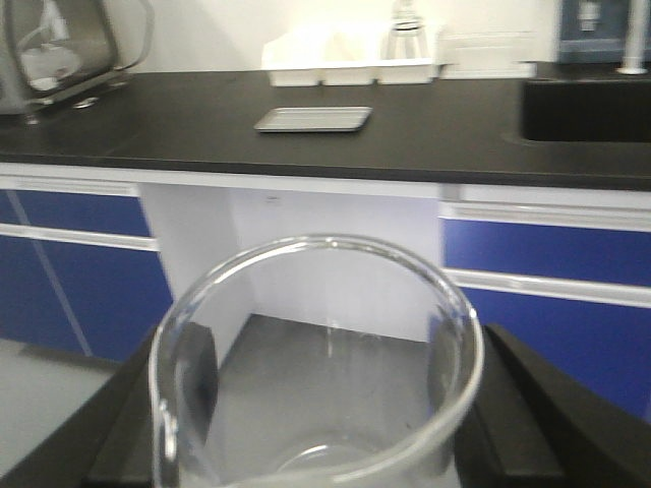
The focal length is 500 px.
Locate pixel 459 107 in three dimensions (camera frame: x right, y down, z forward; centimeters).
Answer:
(29.9, -27.2, 113.3)

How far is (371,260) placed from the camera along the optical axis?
0.125 m

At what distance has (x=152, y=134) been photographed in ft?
3.931

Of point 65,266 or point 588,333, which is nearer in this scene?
point 588,333

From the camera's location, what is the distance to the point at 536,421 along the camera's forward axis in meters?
0.086

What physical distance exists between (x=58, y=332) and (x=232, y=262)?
1.661m

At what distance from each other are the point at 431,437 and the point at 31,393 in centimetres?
182.9

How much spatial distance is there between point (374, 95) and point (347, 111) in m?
0.153

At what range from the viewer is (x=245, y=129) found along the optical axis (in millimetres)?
1161

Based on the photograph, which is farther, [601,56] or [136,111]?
[136,111]

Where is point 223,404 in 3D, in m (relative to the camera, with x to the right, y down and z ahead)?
(-0.025, 0.043, 0.122)

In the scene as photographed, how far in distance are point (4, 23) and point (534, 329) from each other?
1426 millimetres

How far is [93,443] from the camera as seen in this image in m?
0.076

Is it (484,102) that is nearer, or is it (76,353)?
(484,102)

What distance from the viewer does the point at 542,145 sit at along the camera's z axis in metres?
0.895

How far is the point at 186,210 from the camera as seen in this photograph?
4.271 ft

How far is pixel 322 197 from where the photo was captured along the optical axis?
55.04 inches

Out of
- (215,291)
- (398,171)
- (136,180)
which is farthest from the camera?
(136,180)

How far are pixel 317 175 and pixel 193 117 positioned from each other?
0.515 metres

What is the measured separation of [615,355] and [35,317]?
5.081 ft

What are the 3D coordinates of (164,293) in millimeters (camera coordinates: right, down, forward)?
(-412, 167, 1287)

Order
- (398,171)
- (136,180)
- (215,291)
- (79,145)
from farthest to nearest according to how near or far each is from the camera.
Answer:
(79,145)
(136,180)
(398,171)
(215,291)

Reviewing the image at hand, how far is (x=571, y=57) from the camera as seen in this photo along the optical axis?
1312mm
